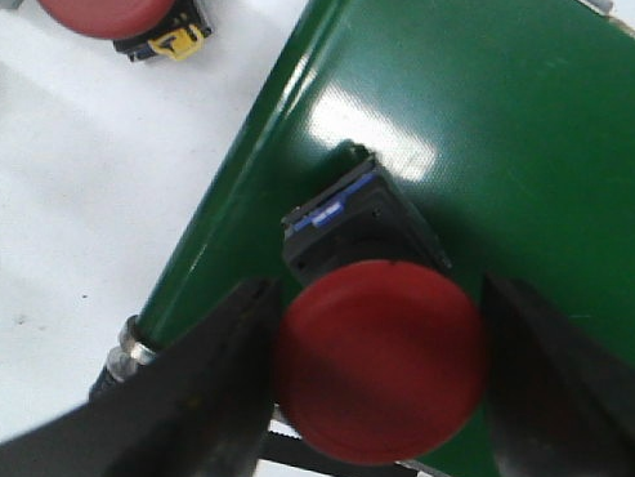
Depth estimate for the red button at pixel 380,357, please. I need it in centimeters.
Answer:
approximately 11.0 centimeters
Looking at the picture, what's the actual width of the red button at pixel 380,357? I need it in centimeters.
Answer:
approximately 3.8 centimeters
